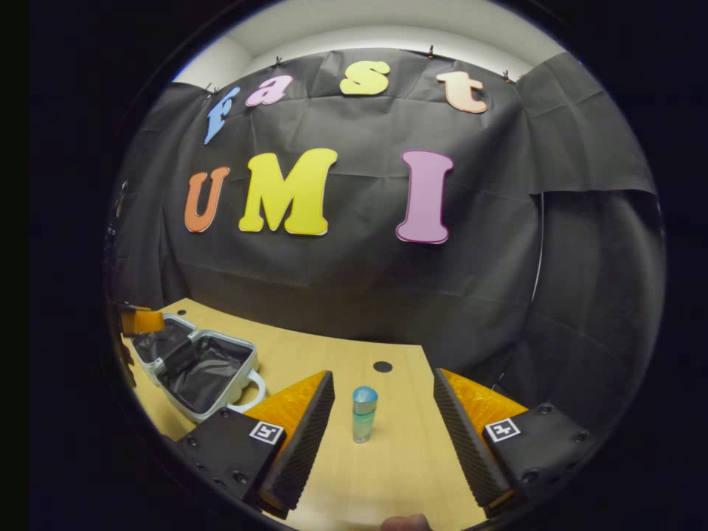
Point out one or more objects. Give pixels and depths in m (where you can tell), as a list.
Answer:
- table (398,457): 0.295 m
- suitcase (203,372)
- skin care bottle (363,413)

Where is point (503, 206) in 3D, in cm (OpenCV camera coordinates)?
(49.8, -24.5, 69.4)

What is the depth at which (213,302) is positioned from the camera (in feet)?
2.91

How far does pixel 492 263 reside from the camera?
2.390ft

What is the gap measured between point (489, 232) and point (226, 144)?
1096mm

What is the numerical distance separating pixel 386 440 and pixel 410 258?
576mm

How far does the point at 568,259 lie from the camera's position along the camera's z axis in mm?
586

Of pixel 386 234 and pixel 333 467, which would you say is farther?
pixel 386 234

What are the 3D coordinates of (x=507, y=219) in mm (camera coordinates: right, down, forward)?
(519, -195, 702)

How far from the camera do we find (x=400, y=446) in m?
0.33

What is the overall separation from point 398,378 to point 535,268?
667 millimetres

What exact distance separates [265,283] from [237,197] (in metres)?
0.39

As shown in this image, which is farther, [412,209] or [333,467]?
[412,209]

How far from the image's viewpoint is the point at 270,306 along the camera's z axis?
830mm

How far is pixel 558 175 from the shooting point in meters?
0.59

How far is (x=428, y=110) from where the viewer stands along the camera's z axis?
2.147 feet

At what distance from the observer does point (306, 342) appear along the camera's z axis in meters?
0.74

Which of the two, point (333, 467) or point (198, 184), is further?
point (198, 184)
